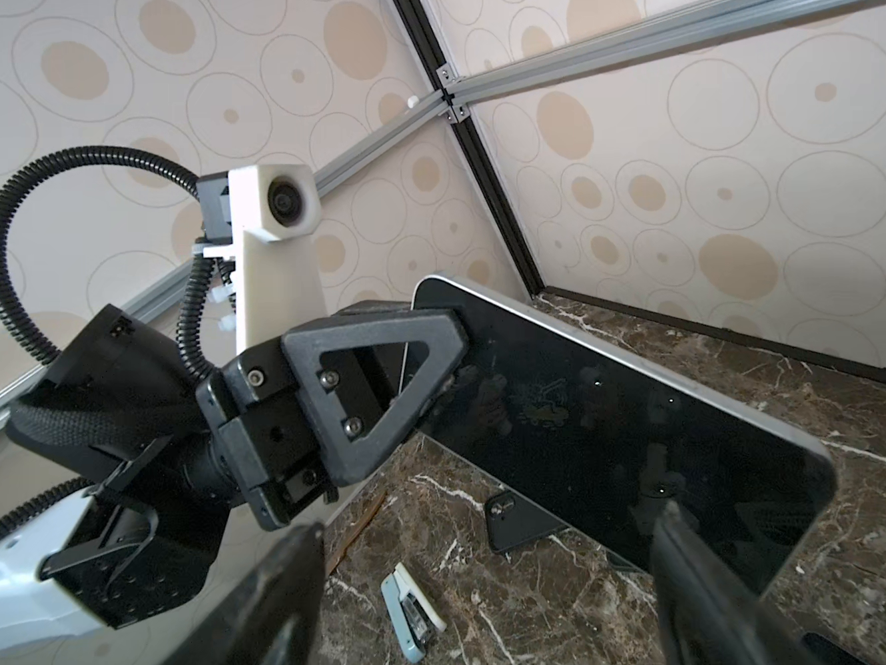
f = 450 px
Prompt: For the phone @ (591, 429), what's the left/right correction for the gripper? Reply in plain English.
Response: Taken left-right from the claw, the phone @ (591, 429) is located 3.7 centimetres to the right.

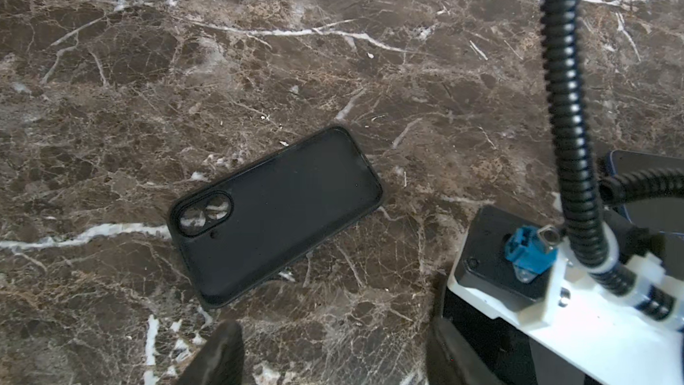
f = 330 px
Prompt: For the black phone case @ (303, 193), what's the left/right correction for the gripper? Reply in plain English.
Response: Taken left-right from the claw, the black phone case @ (303, 193) is located 2.0 centimetres to the left.

